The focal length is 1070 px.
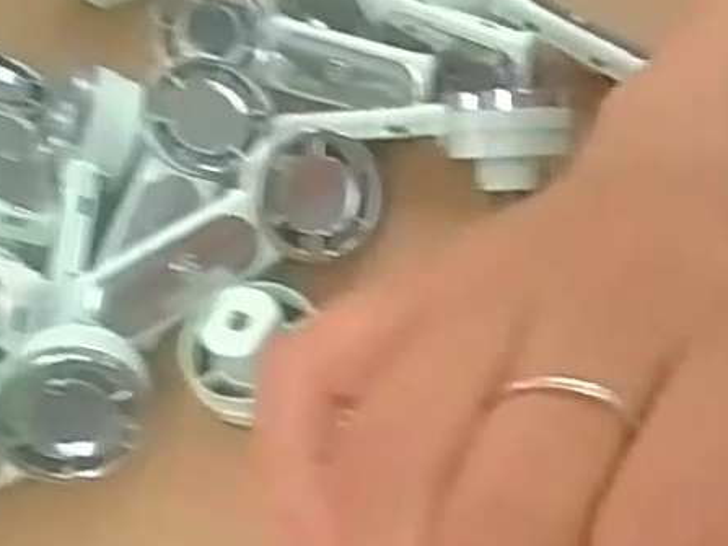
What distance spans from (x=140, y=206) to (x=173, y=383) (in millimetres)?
69

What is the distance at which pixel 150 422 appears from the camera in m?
0.305

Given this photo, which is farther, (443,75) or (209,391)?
(443,75)

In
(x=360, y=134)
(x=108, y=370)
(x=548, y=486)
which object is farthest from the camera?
(x=360, y=134)

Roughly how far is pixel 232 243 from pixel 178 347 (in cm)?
4.0

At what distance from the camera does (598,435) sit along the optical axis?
130 millimetres

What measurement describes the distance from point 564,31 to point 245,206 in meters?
0.119

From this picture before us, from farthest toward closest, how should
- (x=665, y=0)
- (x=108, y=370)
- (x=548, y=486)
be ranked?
1. (x=665, y=0)
2. (x=108, y=370)
3. (x=548, y=486)

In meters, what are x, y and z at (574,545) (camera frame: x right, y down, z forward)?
(0.025, 0.033, 0.126)

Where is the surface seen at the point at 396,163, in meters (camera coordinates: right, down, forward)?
(0.011, -0.035, 0.346)

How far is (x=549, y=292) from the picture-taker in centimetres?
14.7

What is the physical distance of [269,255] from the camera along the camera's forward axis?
0.325m

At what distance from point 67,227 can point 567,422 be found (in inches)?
9.25

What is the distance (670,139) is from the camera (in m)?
0.199

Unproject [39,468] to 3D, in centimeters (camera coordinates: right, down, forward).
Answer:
(-8.6, 5.3, 30.1)

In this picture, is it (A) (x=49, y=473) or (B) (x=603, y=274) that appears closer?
(B) (x=603, y=274)

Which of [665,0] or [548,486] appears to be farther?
[665,0]

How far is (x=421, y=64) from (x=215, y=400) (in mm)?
130

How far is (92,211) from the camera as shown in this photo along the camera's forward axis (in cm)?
33.8

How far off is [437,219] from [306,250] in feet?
0.158

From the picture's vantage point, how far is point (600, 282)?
145 mm

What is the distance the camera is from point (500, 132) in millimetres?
314

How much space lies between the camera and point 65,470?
11.90 inches
